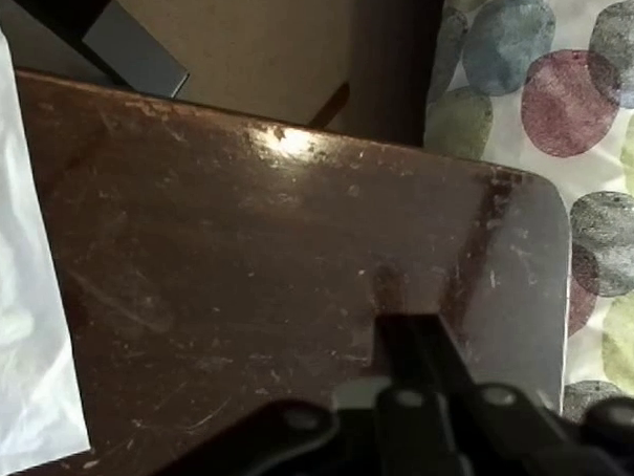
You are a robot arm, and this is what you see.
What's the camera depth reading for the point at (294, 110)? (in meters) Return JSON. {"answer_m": 1.234}
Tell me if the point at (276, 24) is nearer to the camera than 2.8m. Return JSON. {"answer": true}
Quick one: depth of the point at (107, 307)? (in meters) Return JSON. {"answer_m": 0.288}
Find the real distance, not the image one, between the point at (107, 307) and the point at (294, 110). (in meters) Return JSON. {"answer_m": 0.974}
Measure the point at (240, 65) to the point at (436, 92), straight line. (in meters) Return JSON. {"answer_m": 0.300}
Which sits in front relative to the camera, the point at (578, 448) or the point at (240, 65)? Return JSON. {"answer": "point at (578, 448)"}
